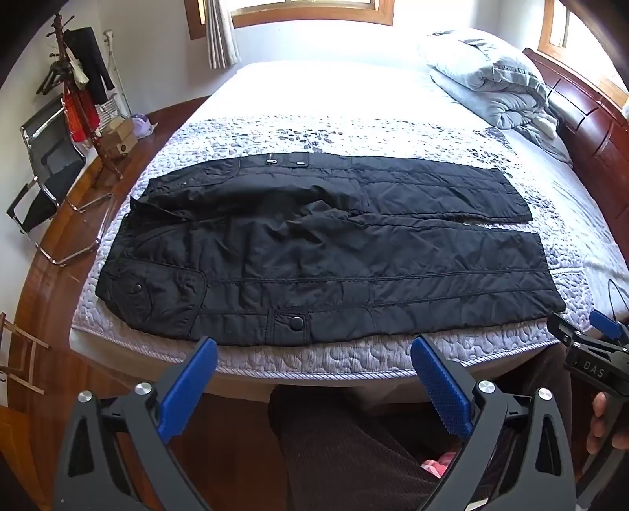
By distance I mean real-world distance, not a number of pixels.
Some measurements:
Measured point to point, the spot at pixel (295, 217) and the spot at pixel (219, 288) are 6 in apart.
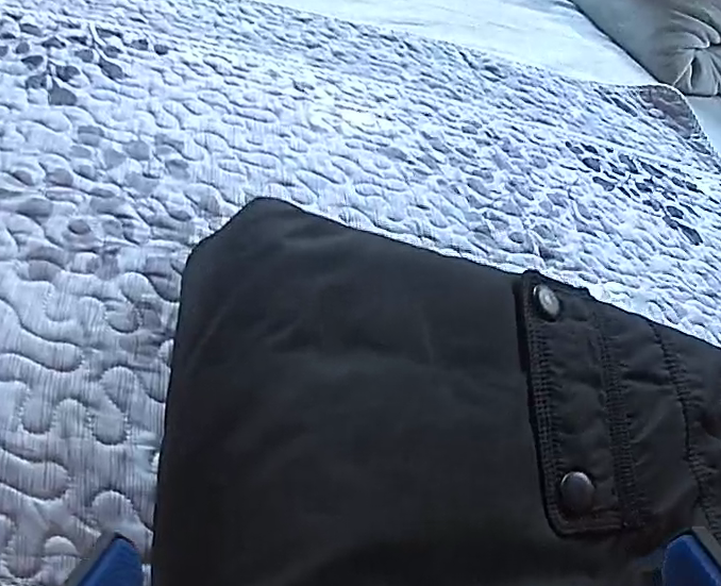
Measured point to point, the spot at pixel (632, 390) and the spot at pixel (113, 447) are 10 in apart.
